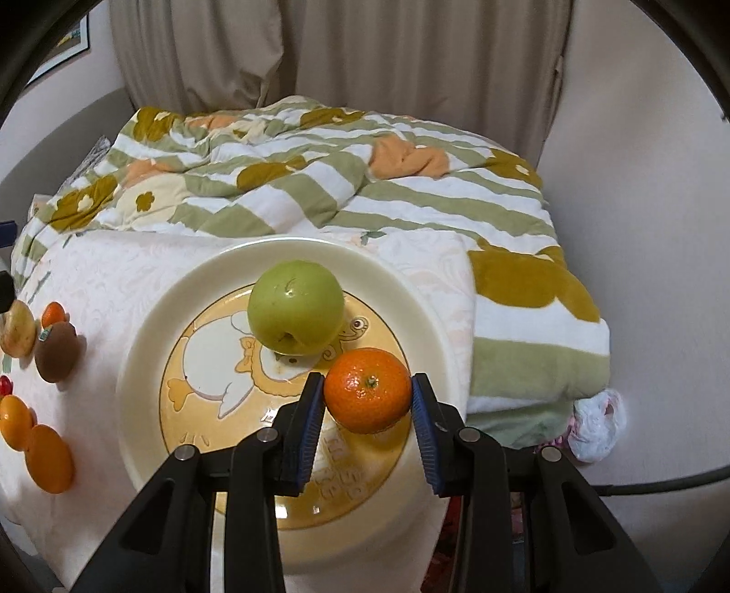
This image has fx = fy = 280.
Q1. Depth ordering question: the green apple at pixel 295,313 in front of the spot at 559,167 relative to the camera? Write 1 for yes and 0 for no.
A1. 1

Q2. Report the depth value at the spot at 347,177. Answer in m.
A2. About 0.567 m

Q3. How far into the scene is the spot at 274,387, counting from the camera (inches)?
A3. About 6.1 in

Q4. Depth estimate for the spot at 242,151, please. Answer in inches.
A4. About 25.4 in

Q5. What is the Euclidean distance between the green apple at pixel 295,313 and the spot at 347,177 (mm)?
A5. About 527 mm

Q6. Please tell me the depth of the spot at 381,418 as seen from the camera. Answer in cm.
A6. About 10.2 cm

